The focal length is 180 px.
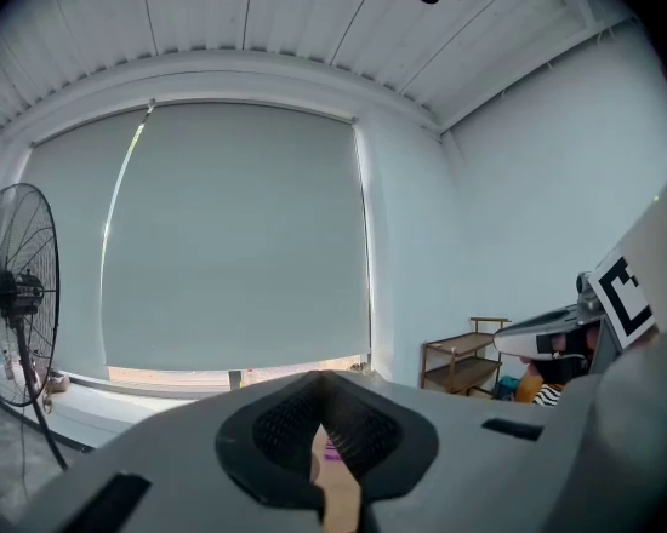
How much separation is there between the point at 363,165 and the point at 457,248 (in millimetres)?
1067

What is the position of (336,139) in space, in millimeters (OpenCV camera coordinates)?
(42, -1050, 1375)

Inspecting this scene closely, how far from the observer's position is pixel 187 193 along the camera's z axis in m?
0.88

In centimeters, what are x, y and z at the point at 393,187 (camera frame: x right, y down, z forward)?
(43.3, -57.1, 125.7)

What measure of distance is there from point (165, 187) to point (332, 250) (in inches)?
45.26

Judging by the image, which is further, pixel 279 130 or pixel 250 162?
pixel 279 130

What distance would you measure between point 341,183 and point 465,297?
1400 millimetres

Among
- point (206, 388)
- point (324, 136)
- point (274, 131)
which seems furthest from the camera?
point (324, 136)

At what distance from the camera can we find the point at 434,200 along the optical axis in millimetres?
1441

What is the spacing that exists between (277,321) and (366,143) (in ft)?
4.91

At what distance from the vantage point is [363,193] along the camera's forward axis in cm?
138.4

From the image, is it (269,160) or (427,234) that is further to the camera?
(427,234)

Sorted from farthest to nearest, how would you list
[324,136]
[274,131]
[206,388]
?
[324,136]
[274,131]
[206,388]

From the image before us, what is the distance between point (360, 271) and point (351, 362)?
0.64 metres

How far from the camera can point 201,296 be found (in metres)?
0.84

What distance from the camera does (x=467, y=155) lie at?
152.3 centimetres

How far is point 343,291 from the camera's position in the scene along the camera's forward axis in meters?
1.19

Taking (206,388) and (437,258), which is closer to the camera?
(206,388)

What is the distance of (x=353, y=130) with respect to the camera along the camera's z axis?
4.845 ft

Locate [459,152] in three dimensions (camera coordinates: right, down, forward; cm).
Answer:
(132.7, -121.2, 159.9)

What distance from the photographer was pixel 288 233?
1.09 meters

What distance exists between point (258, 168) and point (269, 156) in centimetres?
13.0

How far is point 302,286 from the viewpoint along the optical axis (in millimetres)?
1082
